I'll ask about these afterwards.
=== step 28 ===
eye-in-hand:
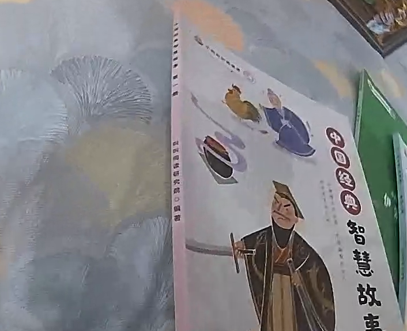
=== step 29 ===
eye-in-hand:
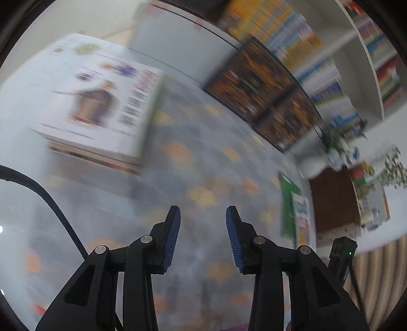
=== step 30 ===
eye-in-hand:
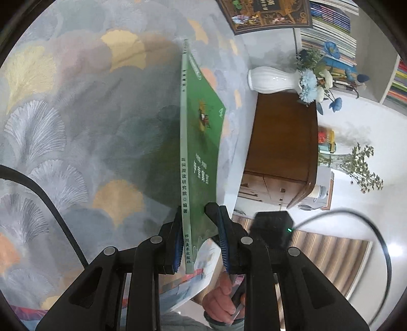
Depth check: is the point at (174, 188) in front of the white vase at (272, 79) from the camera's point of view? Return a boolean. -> True
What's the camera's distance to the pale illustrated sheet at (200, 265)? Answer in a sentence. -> The estimated depth of the pale illustrated sheet at (200, 265) from the camera is 30.6 cm.
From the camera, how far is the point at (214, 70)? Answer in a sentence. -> The range from the camera to the point at (214, 70) is 23.2 cm.
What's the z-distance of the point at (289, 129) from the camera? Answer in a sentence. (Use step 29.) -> In camera coordinates, the point at (289, 129) has a depth of 49.4 cm.
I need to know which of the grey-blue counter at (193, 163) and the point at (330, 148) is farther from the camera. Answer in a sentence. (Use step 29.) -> Of the two, the grey-blue counter at (193, 163) and the point at (330, 148), the farther is the point at (330, 148).
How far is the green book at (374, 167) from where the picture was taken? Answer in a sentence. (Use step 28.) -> Measured from the camera, the green book at (374, 167) is 27.8 cm away.
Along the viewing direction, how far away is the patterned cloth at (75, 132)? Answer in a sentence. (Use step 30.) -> The distance between the lens and the patterned cloth at (75, 132) is 8.3 cm.
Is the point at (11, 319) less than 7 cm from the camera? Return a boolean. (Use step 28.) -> False
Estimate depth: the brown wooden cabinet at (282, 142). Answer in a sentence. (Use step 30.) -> The camera sees the brown wooden cabinet at (282, 142) at a depth of 44.9 cm.
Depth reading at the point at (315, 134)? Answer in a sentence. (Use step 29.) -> The point at (315, 134) is at a depth of 54.3 cm.
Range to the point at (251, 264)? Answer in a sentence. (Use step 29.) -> The depth at the point at (251, 264) is 6.4 cm.
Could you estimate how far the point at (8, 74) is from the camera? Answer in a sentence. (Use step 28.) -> The point at (8, 74) appears at a camera distance of 14.0 cm.
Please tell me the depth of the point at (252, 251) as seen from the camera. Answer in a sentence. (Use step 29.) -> The estimated depth of the point at (252, 251) from the camera is 7.2 cm.
